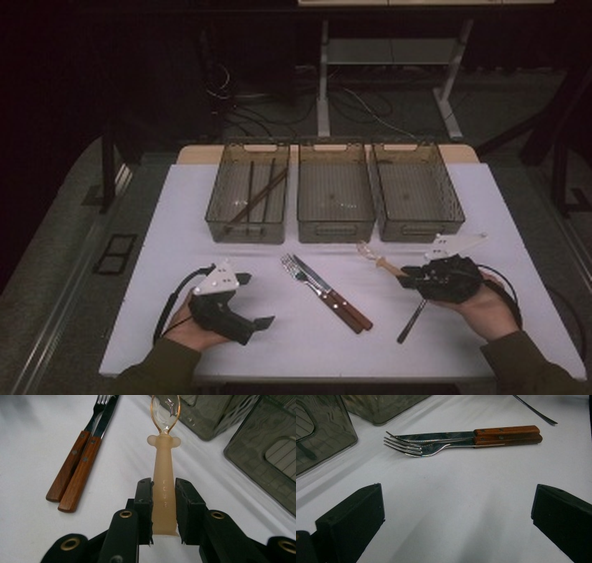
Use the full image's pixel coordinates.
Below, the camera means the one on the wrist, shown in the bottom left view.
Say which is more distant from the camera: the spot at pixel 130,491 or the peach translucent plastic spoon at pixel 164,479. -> The spot at pixel 130,491 lies farther out.
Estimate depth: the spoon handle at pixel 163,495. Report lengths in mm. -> 87 mm, roughly.
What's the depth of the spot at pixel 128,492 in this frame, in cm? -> Around 16.6 cm.
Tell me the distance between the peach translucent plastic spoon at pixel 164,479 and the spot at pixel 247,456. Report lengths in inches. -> About 4.7 in, straight-line.
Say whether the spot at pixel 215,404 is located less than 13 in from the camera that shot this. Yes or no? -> Yes
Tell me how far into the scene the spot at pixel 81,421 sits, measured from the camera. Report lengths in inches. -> That's 8.7 in.
